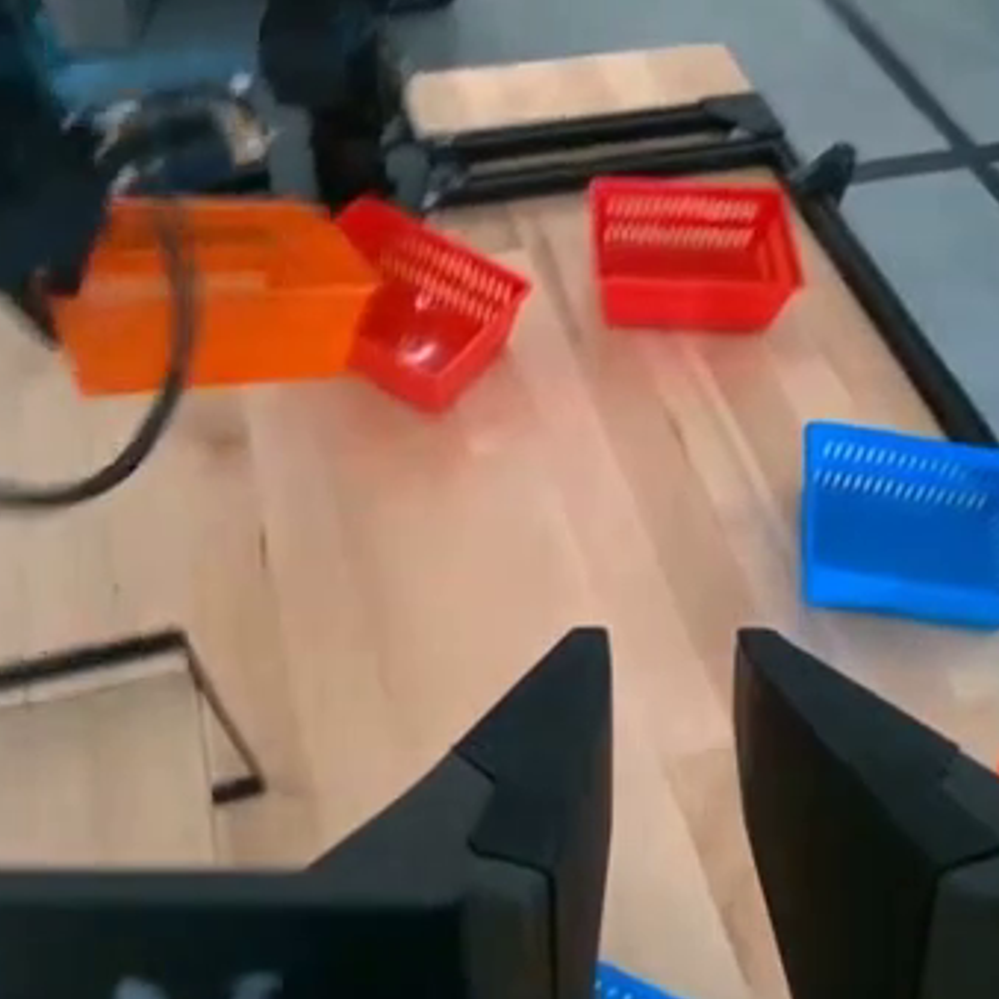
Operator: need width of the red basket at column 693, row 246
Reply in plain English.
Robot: Side to side, the width of the red basket at column 693, row 246 is about 15.1 cm.
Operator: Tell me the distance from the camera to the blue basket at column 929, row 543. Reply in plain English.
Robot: The blue basket at column 929, row 543 sits 64.0 cm from the camera.
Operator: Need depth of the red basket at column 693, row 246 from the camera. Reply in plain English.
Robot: The camera's distance to the red basket at column 693, row 246 comes out to 75.6 cm.
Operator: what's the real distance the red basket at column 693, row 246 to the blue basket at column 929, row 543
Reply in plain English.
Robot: The vector from the red basket at column 693, row 246 to the blue basket at column 929, row 543 has a length of 29.6 cm.
